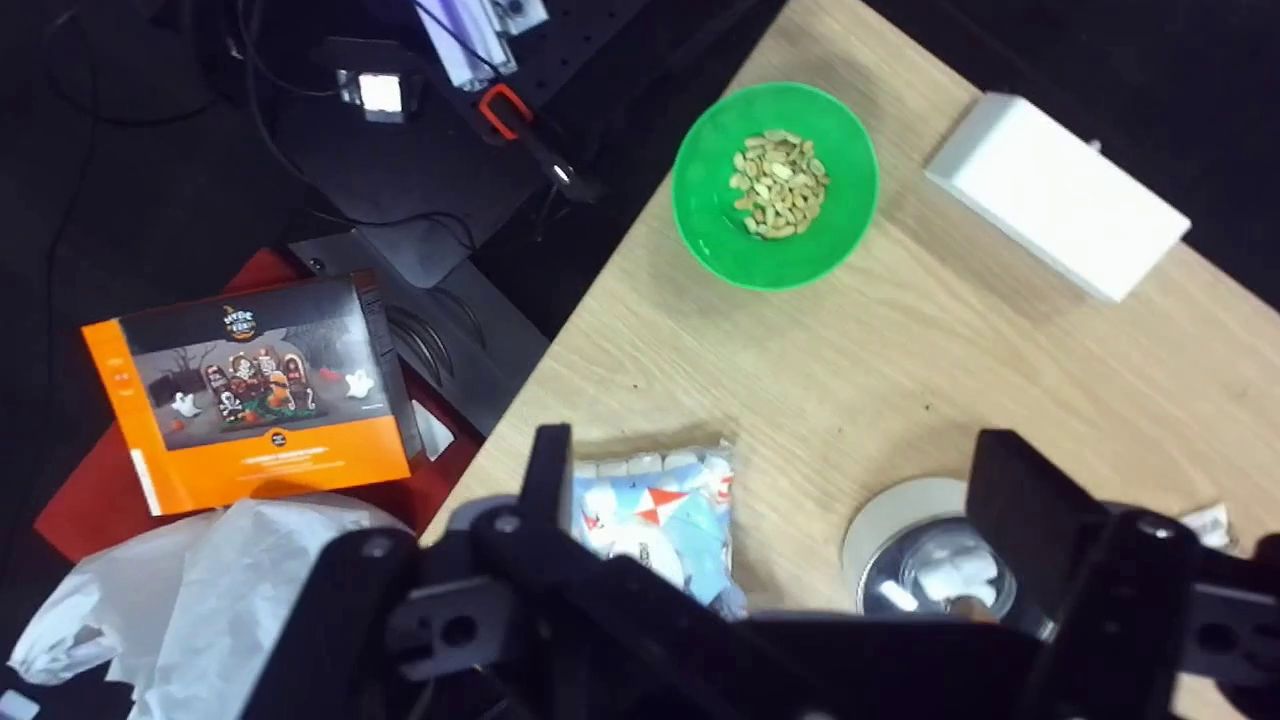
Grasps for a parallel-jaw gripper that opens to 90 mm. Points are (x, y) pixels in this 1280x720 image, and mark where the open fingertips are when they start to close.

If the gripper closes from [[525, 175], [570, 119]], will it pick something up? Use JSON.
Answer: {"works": true}

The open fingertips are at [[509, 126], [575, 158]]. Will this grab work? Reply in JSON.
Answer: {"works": false, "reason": "too_narrow"}

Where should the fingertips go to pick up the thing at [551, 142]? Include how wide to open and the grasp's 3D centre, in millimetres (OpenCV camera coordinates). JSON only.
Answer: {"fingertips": [[530, 162], [559, 126]], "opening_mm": 37, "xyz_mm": [-76, -176, 587]}

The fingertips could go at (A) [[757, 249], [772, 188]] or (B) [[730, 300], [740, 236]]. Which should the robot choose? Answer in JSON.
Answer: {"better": "B", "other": "too_narrow"}

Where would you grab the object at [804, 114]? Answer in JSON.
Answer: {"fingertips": [[659, 181], [734, 166]]}

